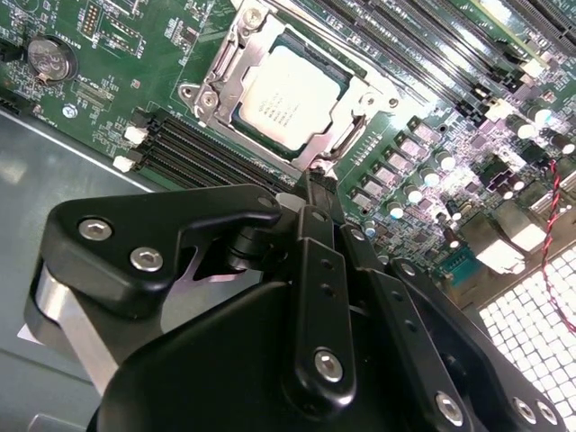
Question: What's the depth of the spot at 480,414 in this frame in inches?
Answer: 3.3 inches.

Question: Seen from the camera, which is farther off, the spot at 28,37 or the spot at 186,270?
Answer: The spot at 28,37.

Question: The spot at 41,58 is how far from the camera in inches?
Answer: 7.0 inches.

